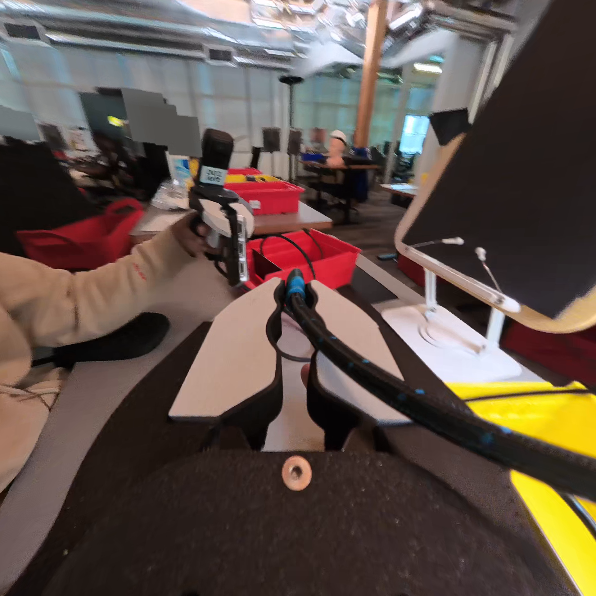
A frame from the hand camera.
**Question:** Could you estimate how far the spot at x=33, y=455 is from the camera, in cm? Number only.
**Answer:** 31.0

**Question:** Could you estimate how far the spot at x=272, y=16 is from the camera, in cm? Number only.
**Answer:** 443.4

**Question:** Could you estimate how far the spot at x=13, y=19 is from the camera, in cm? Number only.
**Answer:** 398.0

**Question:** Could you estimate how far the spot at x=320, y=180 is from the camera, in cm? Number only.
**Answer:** 408.9

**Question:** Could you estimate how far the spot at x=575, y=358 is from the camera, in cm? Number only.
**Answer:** 127.7

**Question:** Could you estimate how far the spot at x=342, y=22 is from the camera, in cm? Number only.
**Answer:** 426.3

